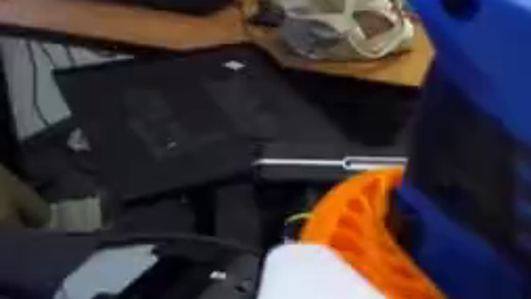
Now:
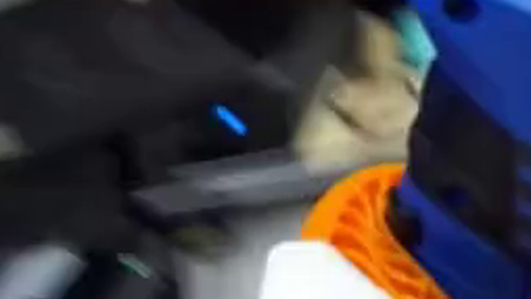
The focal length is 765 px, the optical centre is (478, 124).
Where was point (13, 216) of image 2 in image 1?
hidden
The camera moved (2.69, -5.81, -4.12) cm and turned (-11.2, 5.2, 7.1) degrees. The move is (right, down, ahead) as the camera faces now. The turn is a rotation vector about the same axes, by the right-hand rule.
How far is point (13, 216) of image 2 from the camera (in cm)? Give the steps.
Same point in image 1: hidden, so can't triangulate
Depth: about 182.8 cm
